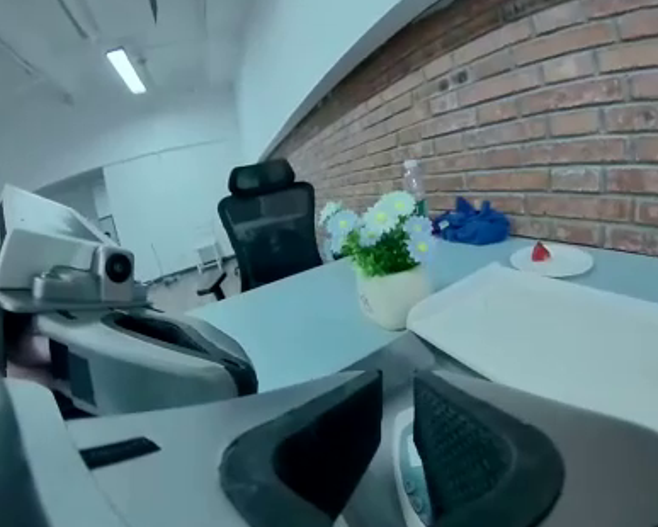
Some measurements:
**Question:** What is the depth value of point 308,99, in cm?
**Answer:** 125.7 centimeters

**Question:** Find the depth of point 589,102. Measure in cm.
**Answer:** 27.3 centimeters

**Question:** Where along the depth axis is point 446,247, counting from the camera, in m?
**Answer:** 0.597 meters

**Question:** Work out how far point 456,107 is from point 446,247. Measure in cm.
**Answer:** 40.6 centimeters

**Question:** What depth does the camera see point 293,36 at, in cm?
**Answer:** 117.8 centimeters

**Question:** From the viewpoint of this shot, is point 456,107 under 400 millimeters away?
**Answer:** no

